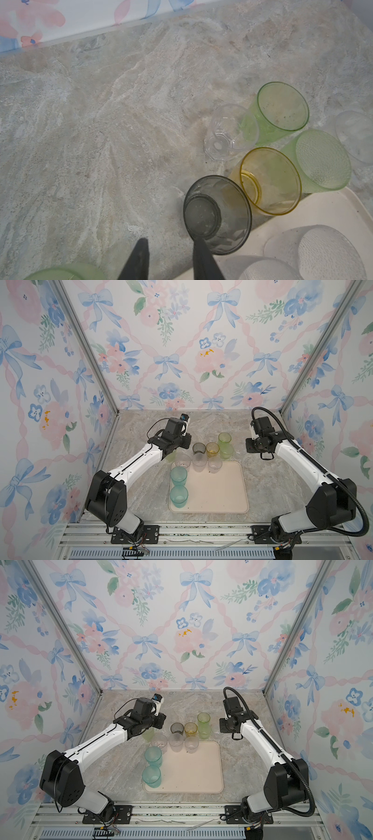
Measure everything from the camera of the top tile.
The TCP must translate sideways to align with the smoky grey tumbler seen at x=216, y=214, by 2.5 inches to the right.
The forward offset of the smoky grey tumbler seen at x=216, y=214 from the gripper's fingertips along the gripper's axis is 5.3 inches.
